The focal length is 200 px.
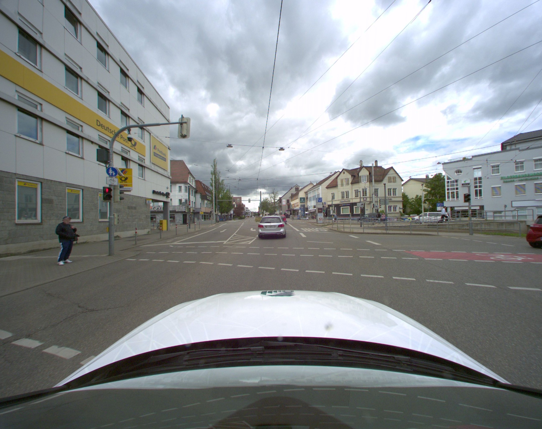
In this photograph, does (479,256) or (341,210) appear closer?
(479,256)

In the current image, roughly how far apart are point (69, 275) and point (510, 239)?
19168mm

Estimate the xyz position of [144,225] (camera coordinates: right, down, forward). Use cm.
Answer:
(-1213, 110, 1887)

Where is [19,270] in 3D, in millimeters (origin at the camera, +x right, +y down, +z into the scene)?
(-7769, 1722, 6178)

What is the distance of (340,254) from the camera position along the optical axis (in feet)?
24.8

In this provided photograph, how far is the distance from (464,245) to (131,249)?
16006mm

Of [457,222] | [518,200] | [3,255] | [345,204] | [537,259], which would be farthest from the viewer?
[345,204]

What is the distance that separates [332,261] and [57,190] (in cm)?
1398

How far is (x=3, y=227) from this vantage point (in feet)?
27.0

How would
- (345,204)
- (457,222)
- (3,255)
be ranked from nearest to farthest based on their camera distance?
(3,255) → (457,222) → (345,204)

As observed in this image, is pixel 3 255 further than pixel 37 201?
No

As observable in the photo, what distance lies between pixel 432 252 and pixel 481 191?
1414 inches

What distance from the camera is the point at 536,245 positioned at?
8630mm

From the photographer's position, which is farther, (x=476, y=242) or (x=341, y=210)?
(x=341, y=210)

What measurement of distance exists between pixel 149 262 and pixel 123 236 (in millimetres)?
11431

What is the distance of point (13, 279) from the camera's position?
5.29 metres

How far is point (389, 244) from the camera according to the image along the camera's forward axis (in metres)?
9.79

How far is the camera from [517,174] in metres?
28.8

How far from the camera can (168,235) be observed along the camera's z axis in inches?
707

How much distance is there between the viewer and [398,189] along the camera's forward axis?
46540 millimetres

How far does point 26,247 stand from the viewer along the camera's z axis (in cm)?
903

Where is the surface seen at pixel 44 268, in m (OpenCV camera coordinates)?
(-7.29, 1.73, 6.41)

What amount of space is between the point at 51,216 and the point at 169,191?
1483 centimetres
